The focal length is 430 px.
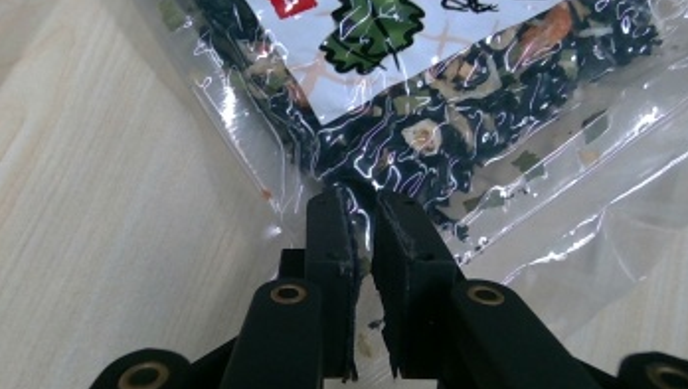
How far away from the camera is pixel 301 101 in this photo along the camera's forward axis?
12.0 cm

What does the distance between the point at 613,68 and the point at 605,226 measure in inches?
1.85

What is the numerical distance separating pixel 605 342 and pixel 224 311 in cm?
11.2

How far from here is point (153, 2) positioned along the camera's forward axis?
0.14 metres

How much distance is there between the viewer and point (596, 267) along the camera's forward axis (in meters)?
0.13

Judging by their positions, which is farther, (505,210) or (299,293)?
(505,210)

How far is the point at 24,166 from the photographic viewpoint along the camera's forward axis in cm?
12.4

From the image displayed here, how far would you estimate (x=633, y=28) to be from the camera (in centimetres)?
13.3

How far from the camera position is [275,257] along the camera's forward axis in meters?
0.12

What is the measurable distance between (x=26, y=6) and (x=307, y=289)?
0.14 meters

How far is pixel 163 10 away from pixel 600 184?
14.4 centimetres

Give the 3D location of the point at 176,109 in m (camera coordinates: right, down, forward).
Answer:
(-0.053, -0.027, 0.133)

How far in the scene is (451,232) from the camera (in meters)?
0.11

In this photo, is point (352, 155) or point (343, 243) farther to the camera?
point (352, 155)

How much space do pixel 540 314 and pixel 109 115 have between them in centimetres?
14.4

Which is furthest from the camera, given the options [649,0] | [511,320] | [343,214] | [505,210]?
[649,0]

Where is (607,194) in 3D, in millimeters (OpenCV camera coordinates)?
(75, 0, 126)

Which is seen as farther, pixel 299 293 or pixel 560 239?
pixel 560 239

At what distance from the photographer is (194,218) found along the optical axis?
12.5 cm

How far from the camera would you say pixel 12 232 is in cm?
11.9

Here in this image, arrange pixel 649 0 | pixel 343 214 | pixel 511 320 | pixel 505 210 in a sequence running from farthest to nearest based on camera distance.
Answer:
pixel 649 0
pixel 505 210
pixel 343 214
pixel 511 320

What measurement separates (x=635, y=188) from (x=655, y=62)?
0.130 ft

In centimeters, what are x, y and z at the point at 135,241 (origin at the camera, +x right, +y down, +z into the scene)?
(-6.1, 1.4, 12.2)
